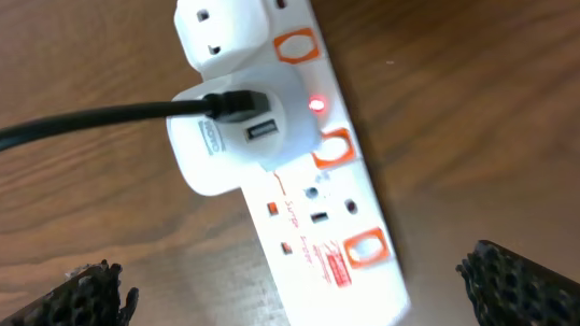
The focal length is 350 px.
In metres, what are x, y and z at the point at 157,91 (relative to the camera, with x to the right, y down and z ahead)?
(-0.084, -0.045, 0.217)

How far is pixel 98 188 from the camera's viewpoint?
233mm

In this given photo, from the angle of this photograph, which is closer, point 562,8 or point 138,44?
point 562,8

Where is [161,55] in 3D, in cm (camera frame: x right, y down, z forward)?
(-8.0, -6.7, 21.4)

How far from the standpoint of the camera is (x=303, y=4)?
0.175 meters

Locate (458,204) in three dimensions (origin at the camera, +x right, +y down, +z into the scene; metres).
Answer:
(0.093, 0.023, 0.195)

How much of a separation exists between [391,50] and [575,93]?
9.4cm

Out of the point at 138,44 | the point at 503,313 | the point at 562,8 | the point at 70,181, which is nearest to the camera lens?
the point at 503,313

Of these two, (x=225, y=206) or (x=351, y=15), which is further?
(x=225, y=206)

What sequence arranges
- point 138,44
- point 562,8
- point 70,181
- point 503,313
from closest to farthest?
point 503,313
point 562,8
point 138,44
point 70,181

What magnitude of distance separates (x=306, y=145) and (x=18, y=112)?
0.218 m

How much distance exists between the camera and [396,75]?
7.56 inches

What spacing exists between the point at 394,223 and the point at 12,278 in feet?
0.915

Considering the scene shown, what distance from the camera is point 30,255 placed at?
25.0cm

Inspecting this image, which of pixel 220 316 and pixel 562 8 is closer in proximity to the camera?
pixel 562 8

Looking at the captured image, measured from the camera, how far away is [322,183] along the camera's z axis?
0.586ft

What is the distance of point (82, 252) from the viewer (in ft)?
0.794

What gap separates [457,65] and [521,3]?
0.042 m

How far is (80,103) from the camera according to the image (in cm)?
22.8

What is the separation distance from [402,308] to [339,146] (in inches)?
3.61

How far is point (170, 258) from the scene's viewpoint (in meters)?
0.230

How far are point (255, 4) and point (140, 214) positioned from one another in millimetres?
152

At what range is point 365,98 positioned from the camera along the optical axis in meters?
0.196
